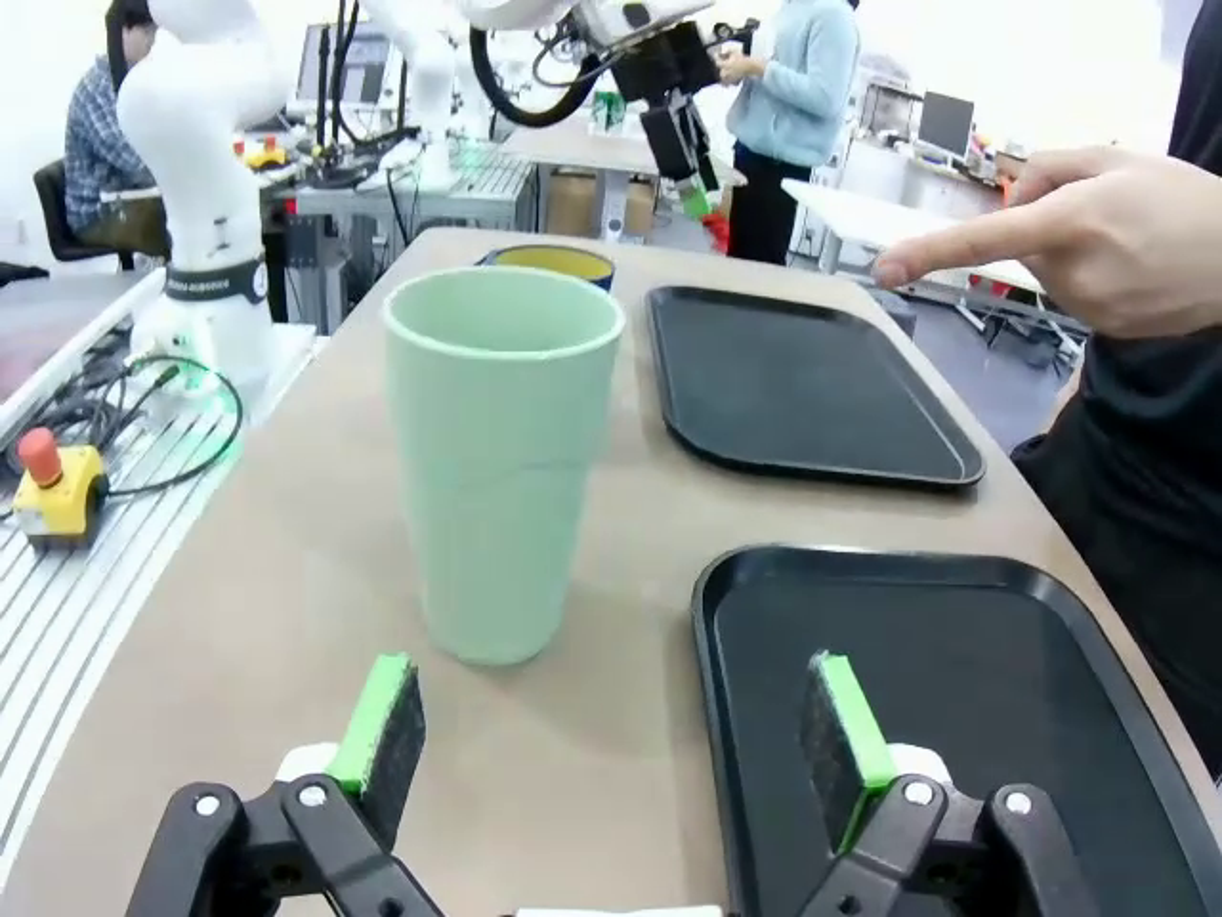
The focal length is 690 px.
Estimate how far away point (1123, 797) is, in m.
0.25
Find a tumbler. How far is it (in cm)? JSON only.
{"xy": [503, 459], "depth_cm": 23.0}
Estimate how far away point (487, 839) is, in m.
0.23
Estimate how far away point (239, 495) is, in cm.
37.6
